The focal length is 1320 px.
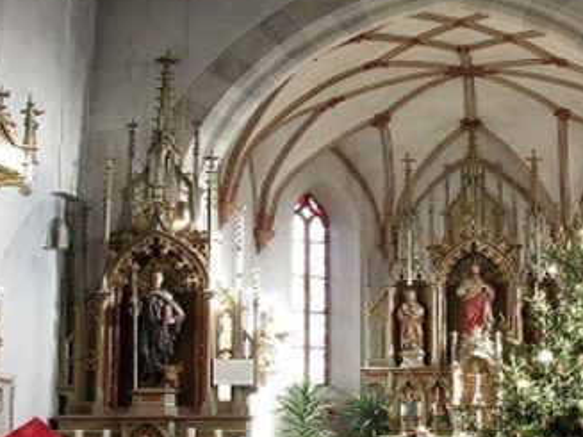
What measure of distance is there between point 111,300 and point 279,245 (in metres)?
9.79

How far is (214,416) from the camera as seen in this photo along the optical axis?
575 inches

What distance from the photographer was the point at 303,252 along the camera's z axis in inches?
981

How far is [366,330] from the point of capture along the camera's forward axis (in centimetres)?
2369

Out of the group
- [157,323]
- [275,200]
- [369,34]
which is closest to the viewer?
[157,323]

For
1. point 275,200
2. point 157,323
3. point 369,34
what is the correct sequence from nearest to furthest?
point 157,323 → point 369,34 → point 275,200

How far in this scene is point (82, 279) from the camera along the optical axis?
15.1 meters

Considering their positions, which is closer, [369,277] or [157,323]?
[157,323]

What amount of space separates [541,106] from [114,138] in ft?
32.8

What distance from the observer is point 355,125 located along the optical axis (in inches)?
930

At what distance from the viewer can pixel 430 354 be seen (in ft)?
73.7

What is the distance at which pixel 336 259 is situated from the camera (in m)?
25.0

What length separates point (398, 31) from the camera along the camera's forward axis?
19.7 meters

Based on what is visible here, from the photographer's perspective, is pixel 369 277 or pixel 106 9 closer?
pixel 106 9

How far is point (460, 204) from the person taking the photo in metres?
23.2

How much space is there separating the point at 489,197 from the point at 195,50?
8.89 m

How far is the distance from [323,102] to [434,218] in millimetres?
3922

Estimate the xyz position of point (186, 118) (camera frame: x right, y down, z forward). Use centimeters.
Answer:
(-124, -119, 1568)

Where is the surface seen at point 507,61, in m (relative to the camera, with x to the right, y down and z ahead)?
(3.55, -2.58, 21.39)

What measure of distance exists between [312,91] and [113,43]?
5709 millimetres

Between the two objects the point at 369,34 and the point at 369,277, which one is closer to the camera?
the point at 369,34

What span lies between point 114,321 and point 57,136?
2.14 metres

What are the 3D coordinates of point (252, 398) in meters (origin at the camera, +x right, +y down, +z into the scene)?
(-0.60, 2.82, 20.81)
